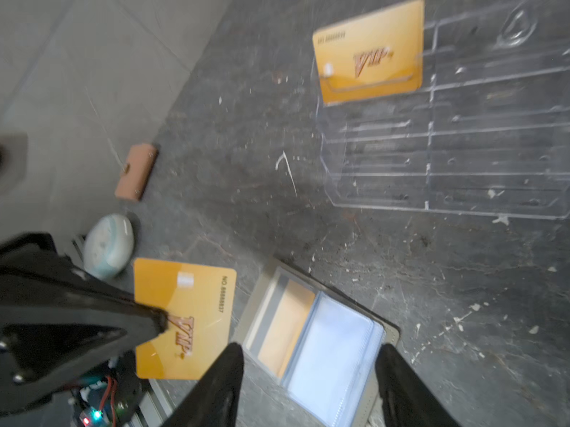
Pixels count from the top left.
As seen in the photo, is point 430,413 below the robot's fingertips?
yes

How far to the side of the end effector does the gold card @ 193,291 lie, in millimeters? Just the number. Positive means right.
-72

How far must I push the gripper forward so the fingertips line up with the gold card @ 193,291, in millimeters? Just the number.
46

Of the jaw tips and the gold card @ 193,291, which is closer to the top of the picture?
the gold card @ 193,291

